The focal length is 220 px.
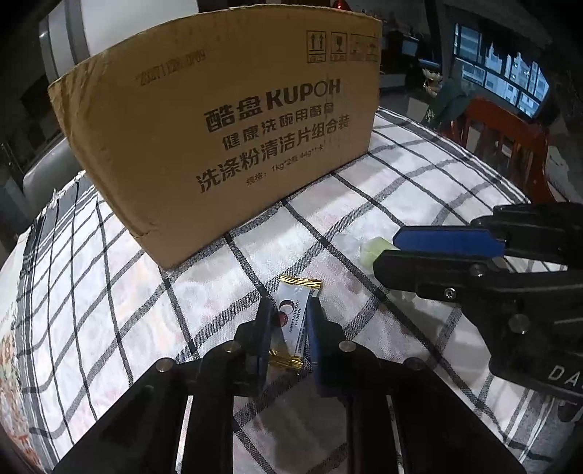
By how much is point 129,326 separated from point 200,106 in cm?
15.3

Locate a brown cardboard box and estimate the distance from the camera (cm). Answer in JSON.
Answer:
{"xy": [226, 134], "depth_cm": 11.1}

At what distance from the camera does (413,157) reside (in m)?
0.22

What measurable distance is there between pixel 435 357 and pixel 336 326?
76 millimetres

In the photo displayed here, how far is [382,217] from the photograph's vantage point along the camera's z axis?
16.9cm

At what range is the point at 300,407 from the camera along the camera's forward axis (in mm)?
98

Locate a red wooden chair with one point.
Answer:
(506, 142)

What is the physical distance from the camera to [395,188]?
0.19 m

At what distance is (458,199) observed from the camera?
177 mm

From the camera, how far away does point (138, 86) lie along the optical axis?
2.40 inches

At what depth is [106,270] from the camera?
0.16 m

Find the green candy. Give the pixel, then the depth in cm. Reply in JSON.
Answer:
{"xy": [375, 248], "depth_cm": 10.4}

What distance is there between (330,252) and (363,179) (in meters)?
0.09

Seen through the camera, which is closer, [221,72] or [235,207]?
[221,72]

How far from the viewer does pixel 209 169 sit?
11.9 cm

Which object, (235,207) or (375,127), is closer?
(235,207)

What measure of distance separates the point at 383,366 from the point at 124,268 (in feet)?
0.67

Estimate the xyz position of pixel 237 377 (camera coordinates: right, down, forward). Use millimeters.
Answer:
(-18, 45, 67)

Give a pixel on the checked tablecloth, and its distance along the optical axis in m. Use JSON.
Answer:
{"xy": [418, 204], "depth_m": 0.175}

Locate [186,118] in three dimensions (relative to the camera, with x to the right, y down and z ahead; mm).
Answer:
(-51, -64, 89)

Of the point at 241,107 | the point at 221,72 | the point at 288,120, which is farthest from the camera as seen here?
the point at 288,120
